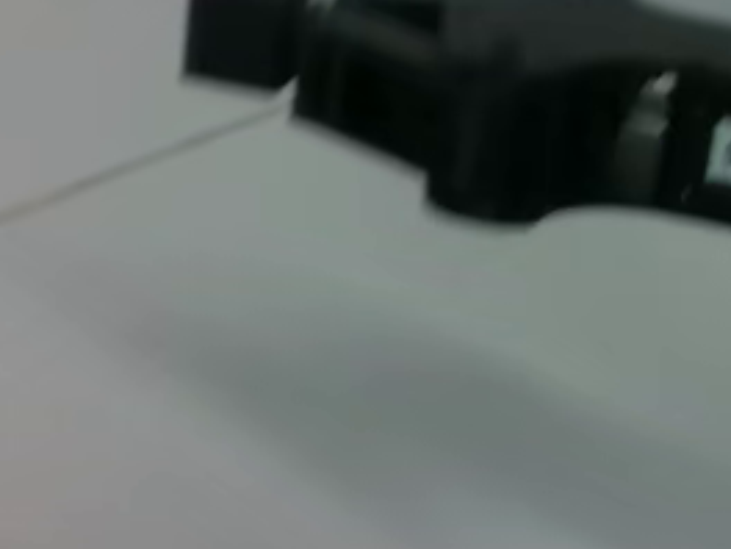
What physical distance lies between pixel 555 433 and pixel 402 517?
0.063 metres

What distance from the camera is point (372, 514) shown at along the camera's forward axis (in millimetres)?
416

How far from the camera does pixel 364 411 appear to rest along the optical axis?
0.453 m

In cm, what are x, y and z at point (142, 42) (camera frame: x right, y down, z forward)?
(-8.2, -8.5, 62.6)

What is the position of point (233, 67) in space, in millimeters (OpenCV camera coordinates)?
(-28, -45, 367)

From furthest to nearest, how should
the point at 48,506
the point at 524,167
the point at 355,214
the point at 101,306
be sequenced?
the point at 355,214 > the point at 101,306 > the point at 48,506 > the point at 524,167

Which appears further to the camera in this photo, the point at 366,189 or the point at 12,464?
the point at 366,189

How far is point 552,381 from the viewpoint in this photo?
0.483 m

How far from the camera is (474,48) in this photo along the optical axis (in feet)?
1.071

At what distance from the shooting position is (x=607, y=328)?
517 millimetres

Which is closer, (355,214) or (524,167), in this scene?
(524,167)

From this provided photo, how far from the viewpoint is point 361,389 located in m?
0.462

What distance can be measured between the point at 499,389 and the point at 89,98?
191 millimetres

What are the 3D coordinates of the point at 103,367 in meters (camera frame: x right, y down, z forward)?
(-0.067, 0.024, 0.447)

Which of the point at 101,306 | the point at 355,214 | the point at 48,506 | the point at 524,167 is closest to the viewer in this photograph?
the point at 524,167

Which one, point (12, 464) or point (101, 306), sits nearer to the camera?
point (12, 464)

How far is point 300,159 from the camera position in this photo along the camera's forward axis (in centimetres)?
57.3

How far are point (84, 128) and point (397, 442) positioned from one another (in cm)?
17.8

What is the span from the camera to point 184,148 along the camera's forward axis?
562mm

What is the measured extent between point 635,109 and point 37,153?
267 millimetres

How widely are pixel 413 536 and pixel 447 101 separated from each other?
128 mm

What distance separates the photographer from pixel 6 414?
1.384ft

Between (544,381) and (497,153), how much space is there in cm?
16.9
